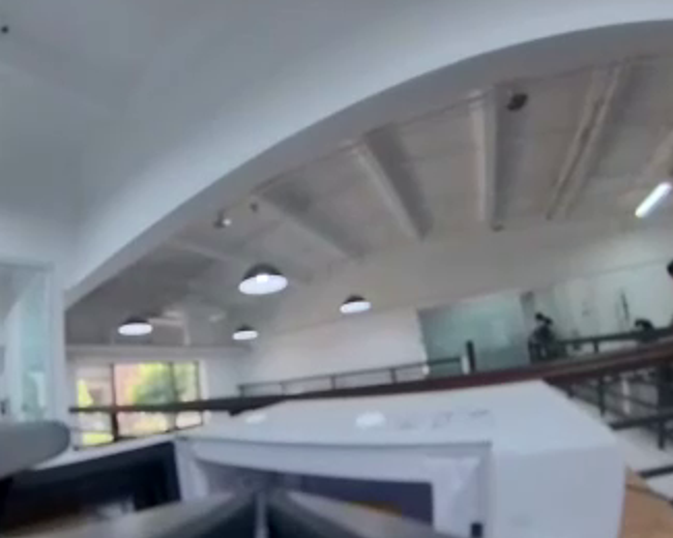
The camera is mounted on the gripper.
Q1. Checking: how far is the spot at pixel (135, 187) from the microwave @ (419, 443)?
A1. 2.48 meters

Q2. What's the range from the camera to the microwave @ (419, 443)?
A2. 0.21 meters

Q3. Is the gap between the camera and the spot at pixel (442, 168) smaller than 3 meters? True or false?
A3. false

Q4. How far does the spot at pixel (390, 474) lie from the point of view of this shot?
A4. 0.21 meters

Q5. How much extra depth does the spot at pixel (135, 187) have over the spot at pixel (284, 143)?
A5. 0.56 meters

